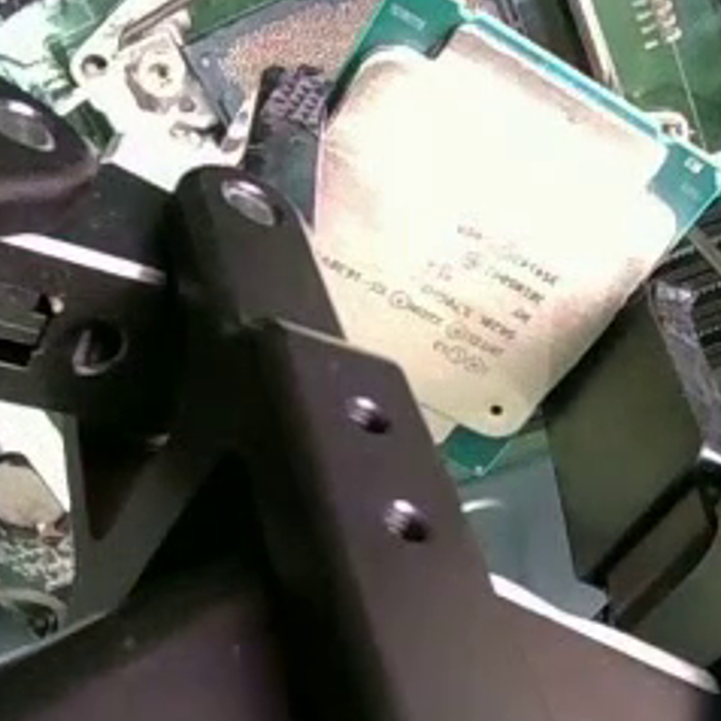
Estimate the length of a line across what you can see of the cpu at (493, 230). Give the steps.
Physical size ≈ 4.5 cm
Opposite edges: (321, 113), (617, 314)
Apparent size = √((617 − 321)² + (314 − 113)²) = 358 px
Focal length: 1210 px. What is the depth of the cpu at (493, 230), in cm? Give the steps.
Distance from the camera = focal length × physical size ÷ apparent size = 1210 × 4.5 ÷ 358 = 15.2 cm
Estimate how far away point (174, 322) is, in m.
0.110
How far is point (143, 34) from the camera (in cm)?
22.0
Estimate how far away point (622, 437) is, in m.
0.144
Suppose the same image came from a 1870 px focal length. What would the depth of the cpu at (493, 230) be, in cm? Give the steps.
Distance from the camera = focal length × physical size ÷ apparent size = 1870 × 4.5 ÷ 358 = 23.5 cm
